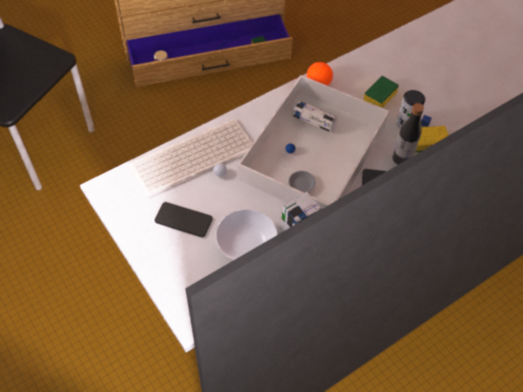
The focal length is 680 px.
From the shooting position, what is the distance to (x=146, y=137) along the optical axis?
3.18m

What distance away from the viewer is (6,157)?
10.165 ft

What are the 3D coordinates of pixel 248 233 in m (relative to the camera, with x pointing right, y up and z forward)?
(-0.035, -0.105, 1.894)

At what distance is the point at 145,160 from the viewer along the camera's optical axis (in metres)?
2.02

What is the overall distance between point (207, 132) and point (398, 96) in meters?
0.63

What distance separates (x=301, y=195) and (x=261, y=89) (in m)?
1.63

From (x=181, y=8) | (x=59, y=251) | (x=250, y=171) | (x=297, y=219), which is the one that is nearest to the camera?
(x=297, y=219)

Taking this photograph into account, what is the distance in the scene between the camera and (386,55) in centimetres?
230.0

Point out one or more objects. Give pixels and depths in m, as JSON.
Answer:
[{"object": "bowl", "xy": [301, 181], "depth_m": 1.993}, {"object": "sponge", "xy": [381, 91], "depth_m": 2.155}]

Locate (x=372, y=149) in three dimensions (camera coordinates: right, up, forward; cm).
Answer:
(33.6, 14.0, 207.3)

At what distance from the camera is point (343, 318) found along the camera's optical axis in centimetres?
195.4

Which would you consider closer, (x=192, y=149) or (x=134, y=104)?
(x=192, y=149)

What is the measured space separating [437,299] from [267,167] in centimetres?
92.7

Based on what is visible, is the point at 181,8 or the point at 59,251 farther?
the point at 181,8

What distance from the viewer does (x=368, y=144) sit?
1.99m

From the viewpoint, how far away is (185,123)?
10.596 ft

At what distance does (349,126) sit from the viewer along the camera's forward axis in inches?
83.44

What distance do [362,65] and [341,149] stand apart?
0.37m
